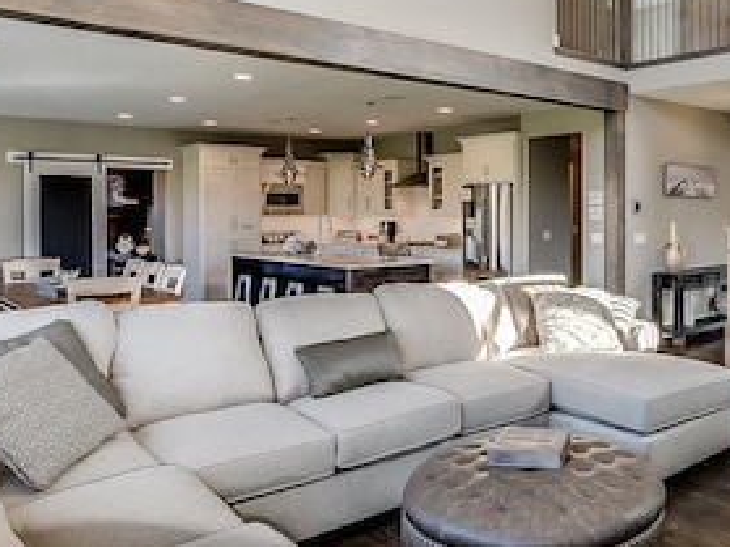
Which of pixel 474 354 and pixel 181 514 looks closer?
pixel 181 514

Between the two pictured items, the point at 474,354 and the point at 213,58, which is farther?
the point at 213,58

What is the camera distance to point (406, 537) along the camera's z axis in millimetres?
2563

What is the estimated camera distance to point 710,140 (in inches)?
290

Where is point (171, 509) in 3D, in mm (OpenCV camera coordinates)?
(-551, 714, 2520)

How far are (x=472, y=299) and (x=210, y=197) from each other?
7056mm

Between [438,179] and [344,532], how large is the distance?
749 cm

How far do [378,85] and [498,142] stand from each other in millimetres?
2381

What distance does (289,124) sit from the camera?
10117 mm

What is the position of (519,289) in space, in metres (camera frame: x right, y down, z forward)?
(1.10, 0.11, 4.88)

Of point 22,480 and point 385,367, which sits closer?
point 22,480

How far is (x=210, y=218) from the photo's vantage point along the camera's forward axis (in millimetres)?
11018

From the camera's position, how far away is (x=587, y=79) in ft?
20.7

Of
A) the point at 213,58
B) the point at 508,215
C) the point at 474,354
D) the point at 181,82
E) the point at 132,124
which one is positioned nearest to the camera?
the point at 474,354

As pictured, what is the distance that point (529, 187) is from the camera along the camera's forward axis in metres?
8.00

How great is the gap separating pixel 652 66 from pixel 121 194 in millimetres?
7865

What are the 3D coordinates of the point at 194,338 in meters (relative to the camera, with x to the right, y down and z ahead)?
(-0.75, 0.29, 3.76)

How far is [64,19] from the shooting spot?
413cm

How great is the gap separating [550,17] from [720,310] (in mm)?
4013

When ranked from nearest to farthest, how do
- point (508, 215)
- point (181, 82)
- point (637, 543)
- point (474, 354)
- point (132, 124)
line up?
point (637, 543) → point (474, 354) → point (181, 82) → point (508, 215) → point (132, 124)

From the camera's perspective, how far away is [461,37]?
551 cm

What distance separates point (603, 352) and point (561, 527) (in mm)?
2298

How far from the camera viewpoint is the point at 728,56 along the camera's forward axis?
5564 mm
